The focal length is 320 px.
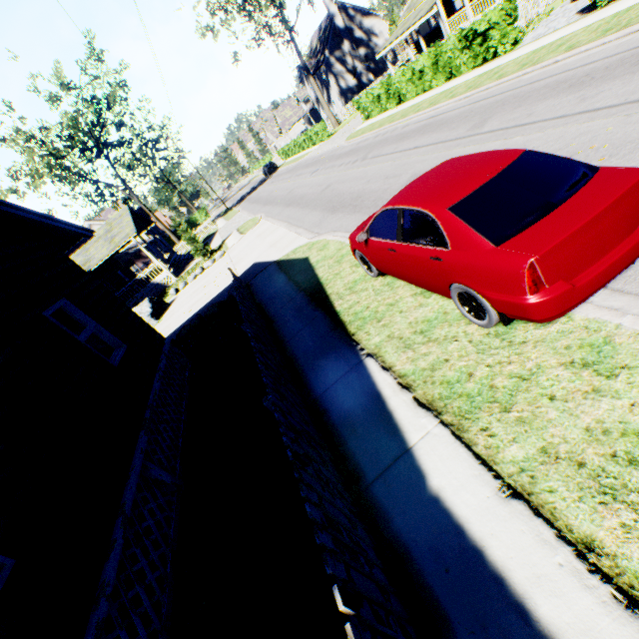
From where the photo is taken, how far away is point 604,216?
3014mm

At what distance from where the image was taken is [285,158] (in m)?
53.7

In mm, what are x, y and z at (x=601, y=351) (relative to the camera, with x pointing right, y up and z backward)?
(2759, -317, -3125)

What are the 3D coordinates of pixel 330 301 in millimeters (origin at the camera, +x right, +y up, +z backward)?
(261, 420, -7266)

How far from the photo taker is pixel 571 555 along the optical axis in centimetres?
228

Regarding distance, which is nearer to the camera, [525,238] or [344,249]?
[525,238]

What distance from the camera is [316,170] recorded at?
2445 cm

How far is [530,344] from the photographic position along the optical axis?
11.9 ft

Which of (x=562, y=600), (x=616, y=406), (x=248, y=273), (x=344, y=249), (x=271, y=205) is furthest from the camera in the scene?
(x=271, y=205)

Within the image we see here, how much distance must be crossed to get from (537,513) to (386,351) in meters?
2.70

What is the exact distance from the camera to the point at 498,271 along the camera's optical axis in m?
3.29

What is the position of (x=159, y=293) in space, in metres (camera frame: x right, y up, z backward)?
(-13.29, 2.19, -26.50)

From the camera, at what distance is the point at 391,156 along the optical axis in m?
13.8

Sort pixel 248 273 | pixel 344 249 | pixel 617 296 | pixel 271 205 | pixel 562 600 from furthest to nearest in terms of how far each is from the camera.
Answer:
1. pixel 271 205
2. pixel 248 273
3. pixel 344 249
4. pixel 617 296
5. pixel 562 600

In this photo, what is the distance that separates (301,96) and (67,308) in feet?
209

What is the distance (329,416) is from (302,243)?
8.86 metres

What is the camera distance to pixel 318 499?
263 centimetres

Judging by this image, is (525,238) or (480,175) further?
(480,175)

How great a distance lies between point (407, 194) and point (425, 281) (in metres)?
1.31

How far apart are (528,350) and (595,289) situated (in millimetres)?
870

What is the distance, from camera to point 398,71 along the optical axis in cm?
1994

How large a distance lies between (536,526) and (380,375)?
244 cm

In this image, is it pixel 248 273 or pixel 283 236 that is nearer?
pixel 248 273
